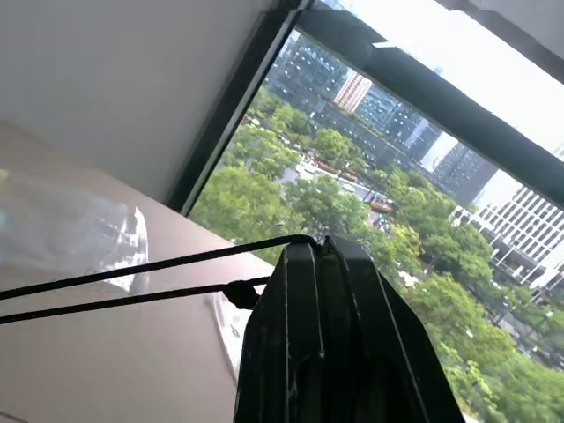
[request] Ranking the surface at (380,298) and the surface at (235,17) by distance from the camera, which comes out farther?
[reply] In this photo, of the surface at (380,298) and the surface at (235,17), the more distant one is the surface at (235,17).
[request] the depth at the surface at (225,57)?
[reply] The estimated depth of the surface at (225,57) from the camera is 33.1 inches.
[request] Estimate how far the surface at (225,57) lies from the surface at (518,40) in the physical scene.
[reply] distance from the surface at (518,40) to the surface at (225,57) is roughly 28.0 inches
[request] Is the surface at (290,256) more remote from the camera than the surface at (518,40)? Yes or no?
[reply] no
